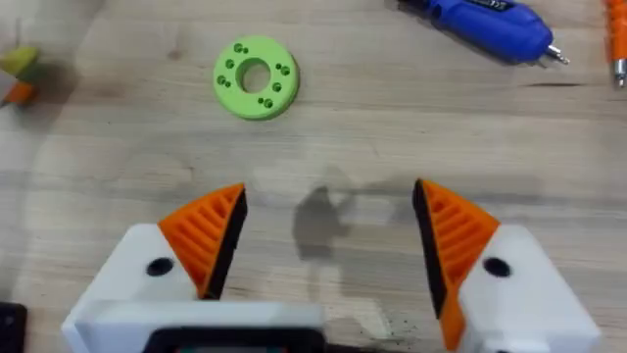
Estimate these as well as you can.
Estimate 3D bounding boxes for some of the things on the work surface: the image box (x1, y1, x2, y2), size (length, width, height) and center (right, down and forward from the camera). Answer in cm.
- green plastic ring: [213, 35, 299, 121]; [9.1, 8.6, 2.1]; [-6.0, -10.4, 38.6] cm

